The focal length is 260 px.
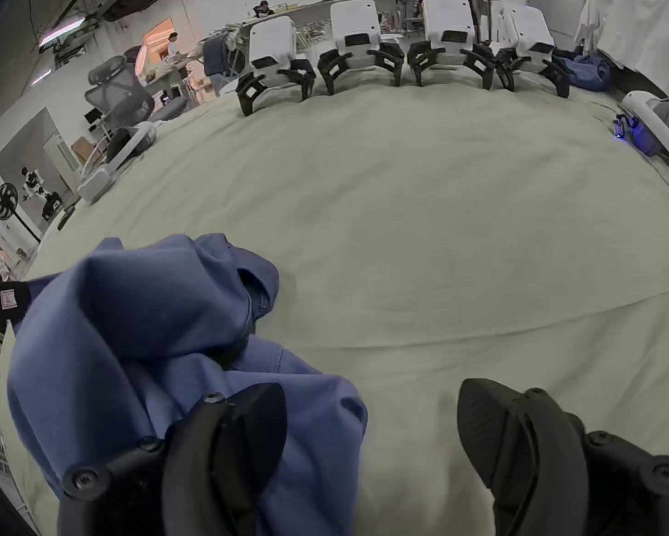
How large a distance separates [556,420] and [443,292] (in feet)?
0.31

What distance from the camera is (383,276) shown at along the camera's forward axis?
0.15m

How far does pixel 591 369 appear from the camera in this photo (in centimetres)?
8.5

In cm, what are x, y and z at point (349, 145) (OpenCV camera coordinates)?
(1.3, -13.2, 26.1)

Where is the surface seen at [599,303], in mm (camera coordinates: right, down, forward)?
(162, 23, 101)

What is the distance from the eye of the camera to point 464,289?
136 millimetres

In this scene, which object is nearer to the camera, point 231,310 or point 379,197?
point 231,310

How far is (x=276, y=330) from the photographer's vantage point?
15.1cm

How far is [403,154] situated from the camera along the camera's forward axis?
229mm

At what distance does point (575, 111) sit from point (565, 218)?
0.32m

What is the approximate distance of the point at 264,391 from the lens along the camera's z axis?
98 millimetres

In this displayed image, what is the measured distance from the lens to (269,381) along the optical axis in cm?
11.8

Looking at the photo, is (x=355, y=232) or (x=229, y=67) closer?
(x=355, y=232)

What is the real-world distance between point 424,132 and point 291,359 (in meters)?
0.26

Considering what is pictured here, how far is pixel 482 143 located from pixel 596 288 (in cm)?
18.4

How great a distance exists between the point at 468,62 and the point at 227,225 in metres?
0.49

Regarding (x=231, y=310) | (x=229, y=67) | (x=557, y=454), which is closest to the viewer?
(x=557, y=454)

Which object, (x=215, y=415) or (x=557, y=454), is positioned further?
(x=215, y=415)

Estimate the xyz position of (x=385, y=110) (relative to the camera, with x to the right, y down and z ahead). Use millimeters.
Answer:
(63, -216, 308)

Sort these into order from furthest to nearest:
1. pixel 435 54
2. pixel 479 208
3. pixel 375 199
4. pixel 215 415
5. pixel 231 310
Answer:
pixel 435 54 > pixel 375 199 > pixel 479 208 > pixel 231 310 > pixel 215 415

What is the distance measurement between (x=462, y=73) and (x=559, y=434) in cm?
58.9

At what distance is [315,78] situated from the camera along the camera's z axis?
426mm

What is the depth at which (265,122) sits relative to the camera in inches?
14.93
